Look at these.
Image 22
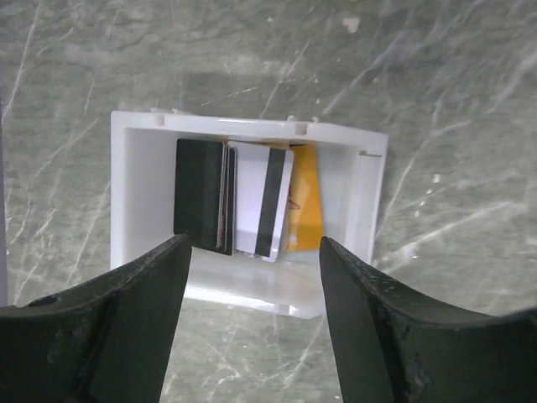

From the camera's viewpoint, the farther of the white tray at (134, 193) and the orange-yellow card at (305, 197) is the orange-yellow card.
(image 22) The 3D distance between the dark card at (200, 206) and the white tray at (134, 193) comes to 0.057 metres.
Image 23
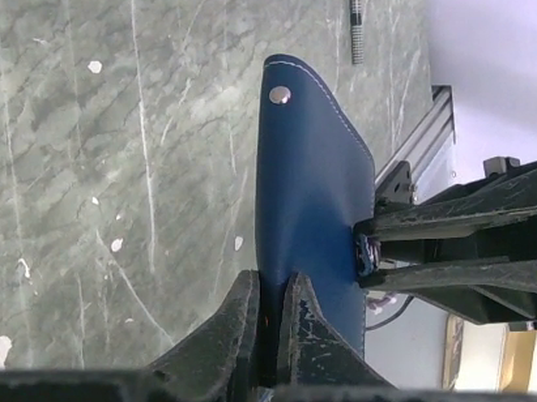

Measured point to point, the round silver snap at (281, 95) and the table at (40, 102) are 0.139 metres apart.
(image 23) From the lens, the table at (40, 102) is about 0.246 metres away.
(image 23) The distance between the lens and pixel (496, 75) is 0.680 metres.
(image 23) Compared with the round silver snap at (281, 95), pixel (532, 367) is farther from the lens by 0.806 metres.
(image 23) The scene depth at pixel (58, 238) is 0.259 metres.
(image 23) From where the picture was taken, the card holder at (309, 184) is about 0.158 metres away.
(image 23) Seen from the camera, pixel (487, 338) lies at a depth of 0.904 metres.
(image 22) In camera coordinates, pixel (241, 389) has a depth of 0.314 metres.
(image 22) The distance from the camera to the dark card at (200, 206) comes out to 0.268 metres.
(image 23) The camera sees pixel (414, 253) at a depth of 0.194 metres.
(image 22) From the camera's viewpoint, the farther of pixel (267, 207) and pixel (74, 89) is pixel (74, 89).
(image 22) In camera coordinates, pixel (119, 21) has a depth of 0.284 metres.
